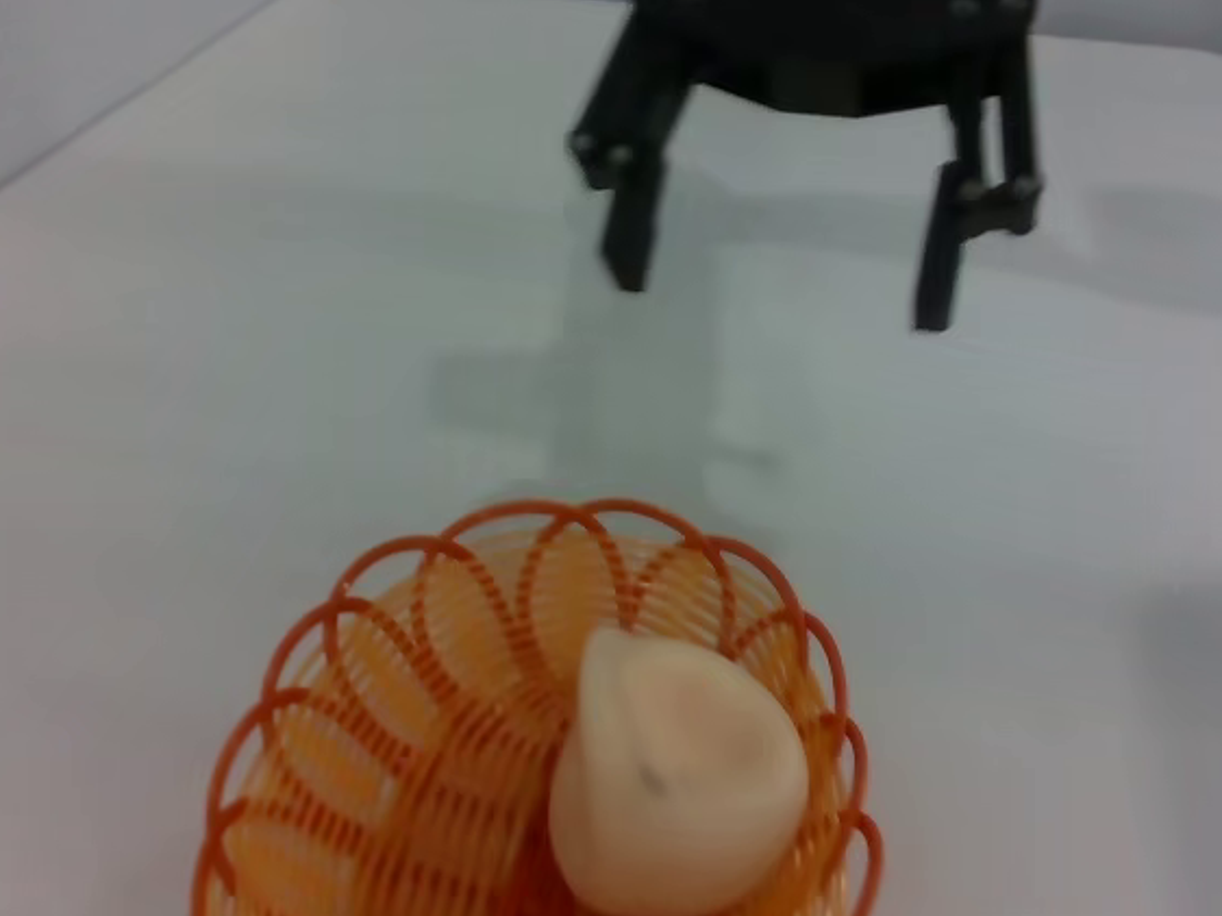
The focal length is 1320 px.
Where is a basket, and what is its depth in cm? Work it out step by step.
Location: (333, 771)
Edge pixels: (233, 733), (859, 733)
Apparent size = 859 - 233 = 626 px
True size ≈ 16.9 cm
Distance = focal length × true size / apparent size = 1320 × 16.9 / 626 = 35.6 cm
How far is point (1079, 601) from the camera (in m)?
0.421
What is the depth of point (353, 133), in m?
0.695
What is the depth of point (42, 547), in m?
0.432
